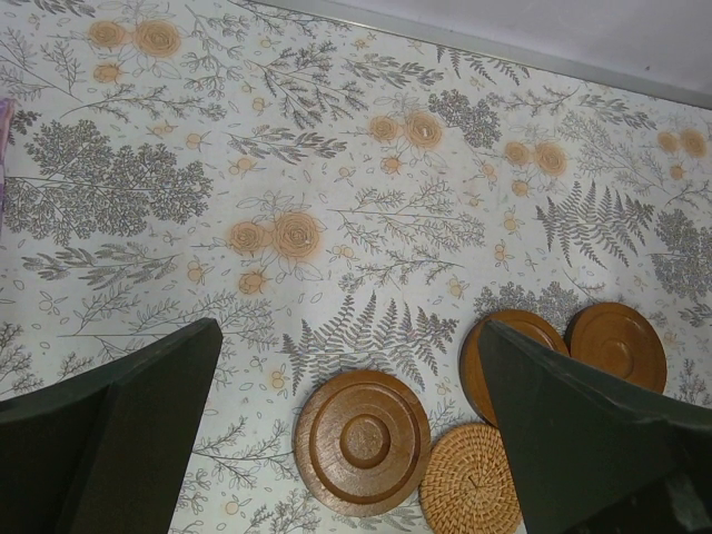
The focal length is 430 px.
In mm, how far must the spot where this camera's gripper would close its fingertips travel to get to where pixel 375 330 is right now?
224

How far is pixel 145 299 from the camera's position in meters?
0.33

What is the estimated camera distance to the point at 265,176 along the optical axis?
37.9cm

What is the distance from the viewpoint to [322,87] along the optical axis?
415mm

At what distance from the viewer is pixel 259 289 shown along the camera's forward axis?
1.165 feet

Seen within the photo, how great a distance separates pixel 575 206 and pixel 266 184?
1.050ft

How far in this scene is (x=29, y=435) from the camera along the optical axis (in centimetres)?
6.3

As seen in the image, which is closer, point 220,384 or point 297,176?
point 220,384

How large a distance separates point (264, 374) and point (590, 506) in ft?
0.94

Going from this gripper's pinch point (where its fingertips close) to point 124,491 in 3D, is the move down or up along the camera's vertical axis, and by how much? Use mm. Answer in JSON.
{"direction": "down", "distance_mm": 27}

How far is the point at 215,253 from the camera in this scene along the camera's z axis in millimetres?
353

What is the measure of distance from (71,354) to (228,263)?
0.13 metres

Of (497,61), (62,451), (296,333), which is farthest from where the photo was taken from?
(497,61)

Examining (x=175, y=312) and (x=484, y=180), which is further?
(x=484, y=180)

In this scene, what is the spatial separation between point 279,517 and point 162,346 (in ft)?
0.86

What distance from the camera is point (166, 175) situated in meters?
0.36

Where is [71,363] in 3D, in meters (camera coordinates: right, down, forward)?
(-0.208, 0.065, 0.310)

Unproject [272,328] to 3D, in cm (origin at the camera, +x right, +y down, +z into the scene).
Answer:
(-7.0, 4.5, 35.0)

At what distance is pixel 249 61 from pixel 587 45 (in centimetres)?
38.5

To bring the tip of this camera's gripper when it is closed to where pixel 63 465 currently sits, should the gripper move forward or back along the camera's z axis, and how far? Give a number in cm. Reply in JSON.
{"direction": "back", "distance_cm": 7.9}

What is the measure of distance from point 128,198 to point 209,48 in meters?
0.16

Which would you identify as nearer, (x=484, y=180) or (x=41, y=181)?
(x=41, y=181)

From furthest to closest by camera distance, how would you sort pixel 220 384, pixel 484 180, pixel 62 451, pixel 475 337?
1. pixel 484 180
2. pixel 475 337
3. pixel 220 384
4. pixel 62 451

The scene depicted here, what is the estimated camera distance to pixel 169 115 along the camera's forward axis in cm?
37.1

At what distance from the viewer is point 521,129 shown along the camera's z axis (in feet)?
1.52

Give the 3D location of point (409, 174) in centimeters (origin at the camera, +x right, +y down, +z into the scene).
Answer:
(4.9, -9.5, 41.5)

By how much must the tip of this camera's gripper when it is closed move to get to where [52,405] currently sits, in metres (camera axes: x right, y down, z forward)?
(-0.050, 0.005, -0.075)
